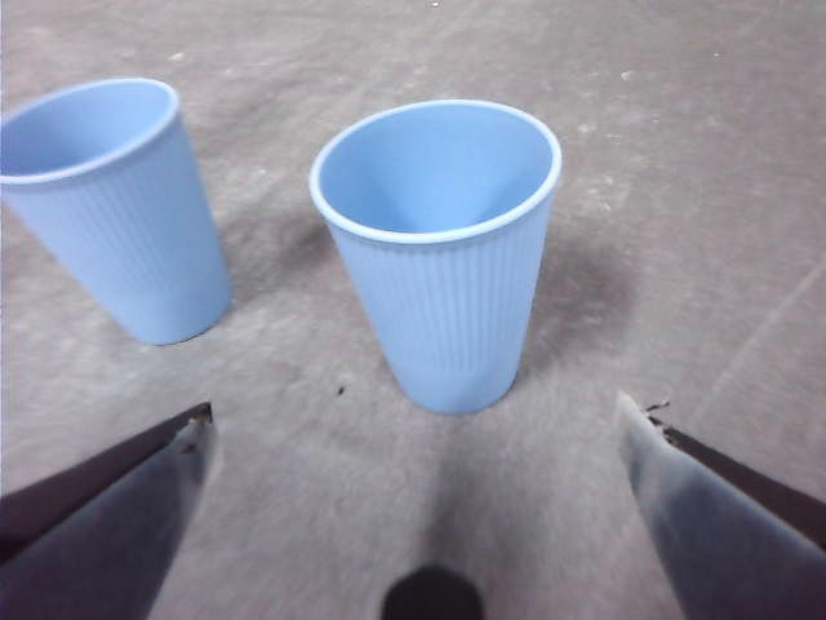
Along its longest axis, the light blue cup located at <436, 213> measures 108 millimeters.
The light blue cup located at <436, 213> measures 71 millimeters across.
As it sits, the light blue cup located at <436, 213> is 103 millimeters tall.
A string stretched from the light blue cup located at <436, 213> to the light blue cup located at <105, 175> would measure 128 millimeters.
